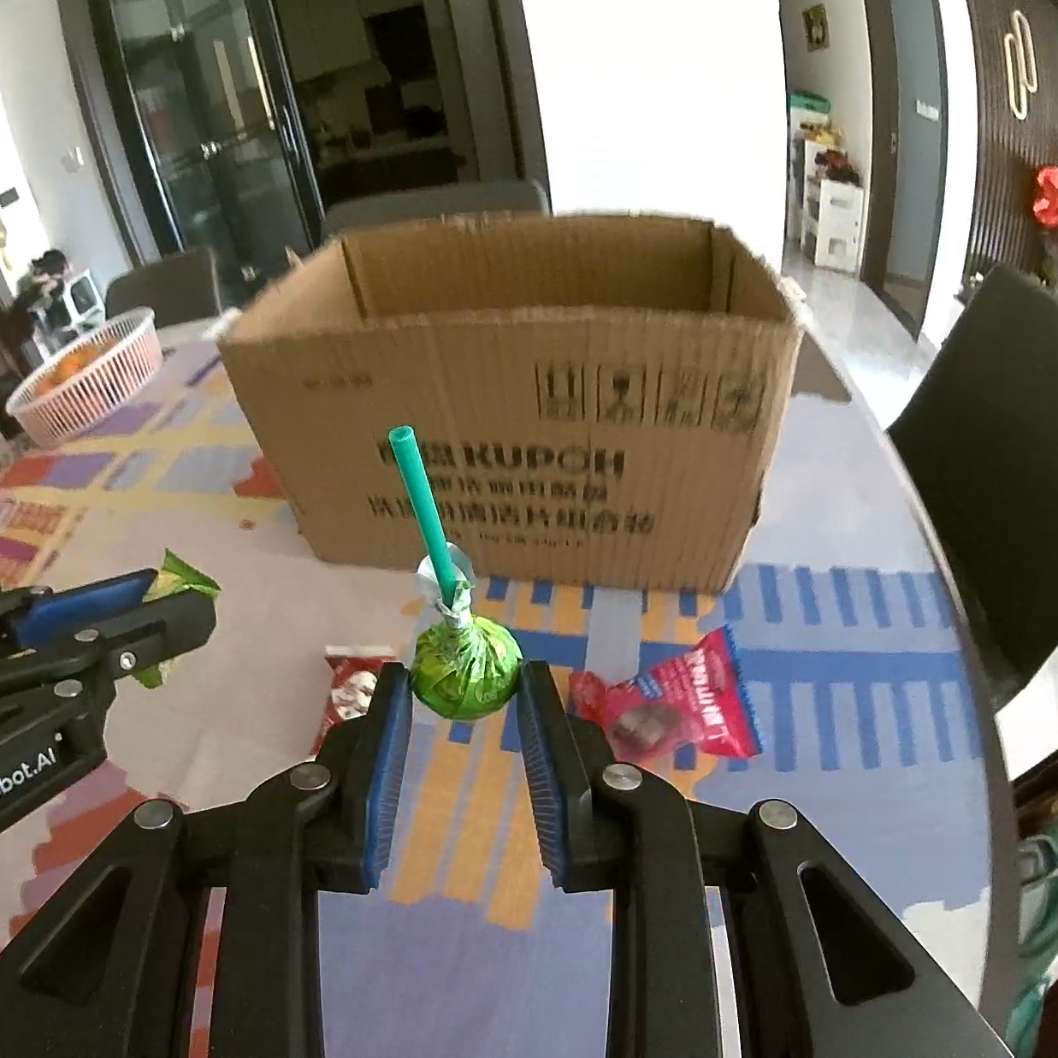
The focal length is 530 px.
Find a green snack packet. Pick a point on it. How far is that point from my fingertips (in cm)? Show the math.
Where the fingertips would meet: at (467, 680), depth ~ 12.9 cm
Green snack packet: at (463, 673), depth ~ 11.2 cm
Forward = object depth - fingertip depth = 11.2 - 12.9 = -1.7 cm
Right of the fingertips ~ -0.1 cm
Down from the fingertips ~ -0.7 cm
Straight-line distance = sqrt(forward**2 + right**2 + down**2) = sqrt((-1.7)**2 + (-0.1)**2 + (-0.7)**2) = 1.8 cm
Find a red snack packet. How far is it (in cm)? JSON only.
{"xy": [691, 696], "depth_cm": 18.5}
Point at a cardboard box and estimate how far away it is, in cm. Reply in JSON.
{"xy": [591, 380], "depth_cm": 17.3}
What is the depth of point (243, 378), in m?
0.21
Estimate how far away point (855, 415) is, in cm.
33.0
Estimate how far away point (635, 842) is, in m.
0.06
